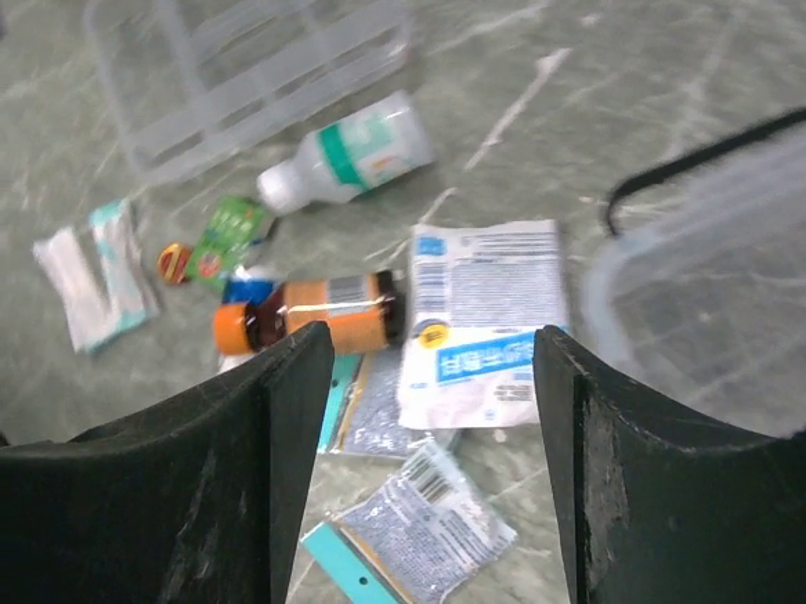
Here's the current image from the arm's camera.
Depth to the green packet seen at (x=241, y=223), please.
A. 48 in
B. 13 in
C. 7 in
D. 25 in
B.
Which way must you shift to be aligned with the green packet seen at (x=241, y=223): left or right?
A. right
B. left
B.
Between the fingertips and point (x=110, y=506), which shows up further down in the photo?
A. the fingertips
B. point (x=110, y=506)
B.
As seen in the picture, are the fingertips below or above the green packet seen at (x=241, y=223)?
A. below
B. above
A.
